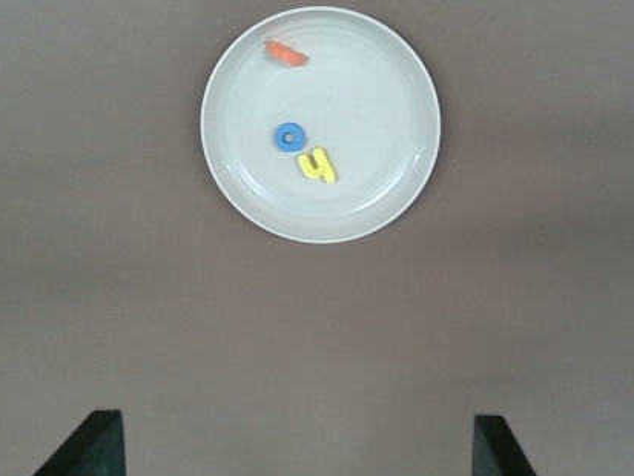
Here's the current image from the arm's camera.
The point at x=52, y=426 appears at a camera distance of 638 mm.
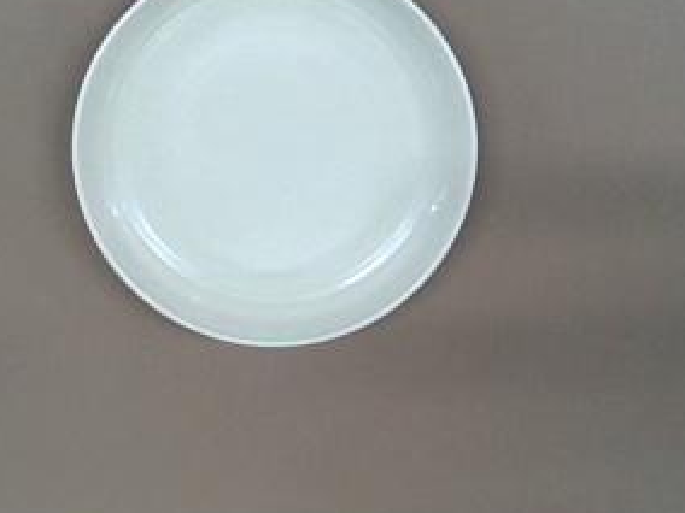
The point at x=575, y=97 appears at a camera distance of 481 mm.
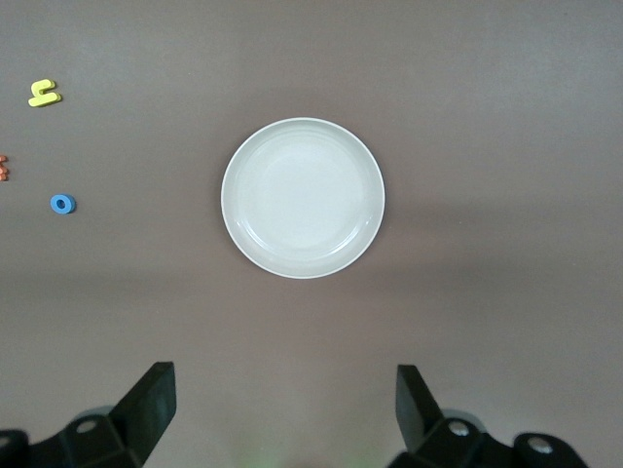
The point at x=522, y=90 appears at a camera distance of 451 mm.
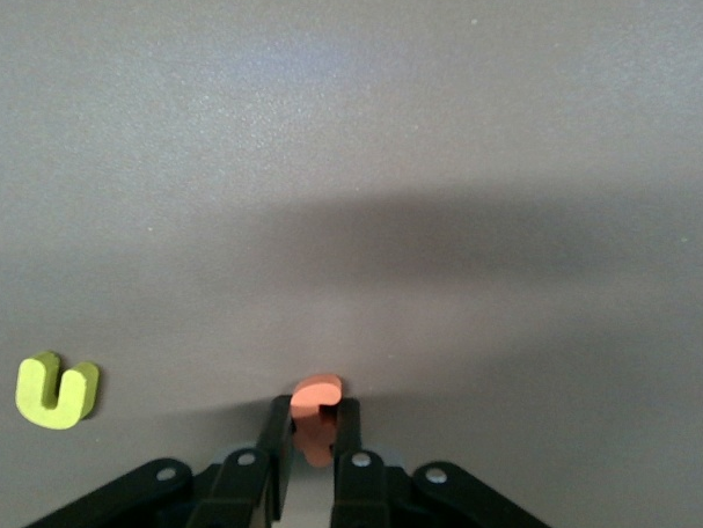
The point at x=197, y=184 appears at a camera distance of 144 mm.
